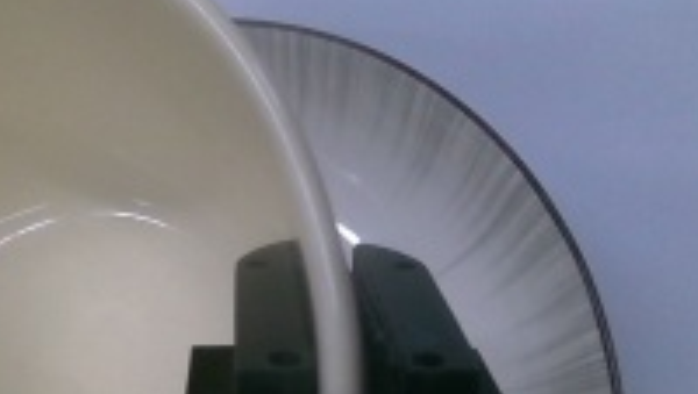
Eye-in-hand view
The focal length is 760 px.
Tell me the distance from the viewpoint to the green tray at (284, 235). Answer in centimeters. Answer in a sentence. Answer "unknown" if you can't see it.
unknown

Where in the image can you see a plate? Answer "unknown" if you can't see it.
(455, 165)

